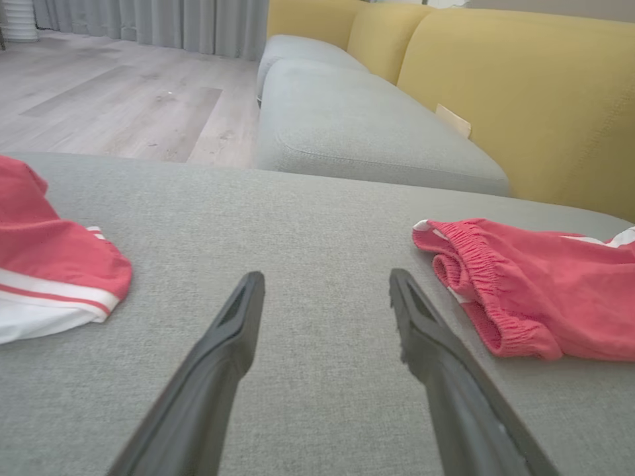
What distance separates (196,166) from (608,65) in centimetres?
76.8

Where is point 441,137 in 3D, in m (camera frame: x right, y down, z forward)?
(0.305, -0.248, 0.795)

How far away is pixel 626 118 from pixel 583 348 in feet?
1.987

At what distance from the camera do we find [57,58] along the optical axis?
7.143ft

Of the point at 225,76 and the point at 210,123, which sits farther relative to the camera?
the point at 225,76

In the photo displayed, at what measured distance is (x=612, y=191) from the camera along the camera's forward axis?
65.9 centimetres

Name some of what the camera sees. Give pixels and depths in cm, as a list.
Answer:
- grey sofa seat (351,126): 70.5 cm

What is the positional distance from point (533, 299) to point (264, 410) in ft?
0.636

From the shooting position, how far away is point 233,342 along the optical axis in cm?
7.9

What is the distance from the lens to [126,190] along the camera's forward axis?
31.8cm

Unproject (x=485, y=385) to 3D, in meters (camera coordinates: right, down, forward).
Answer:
(0.034, 0.030, 0.062)

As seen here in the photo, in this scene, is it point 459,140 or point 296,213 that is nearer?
point 296,213

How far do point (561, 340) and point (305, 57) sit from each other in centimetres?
167.9

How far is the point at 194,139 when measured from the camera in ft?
4.730

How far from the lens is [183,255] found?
0.819 ft

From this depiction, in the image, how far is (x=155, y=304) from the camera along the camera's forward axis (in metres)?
0.209

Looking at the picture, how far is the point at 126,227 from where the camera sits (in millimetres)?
268

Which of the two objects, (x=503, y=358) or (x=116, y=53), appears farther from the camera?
(x=116, y=53)
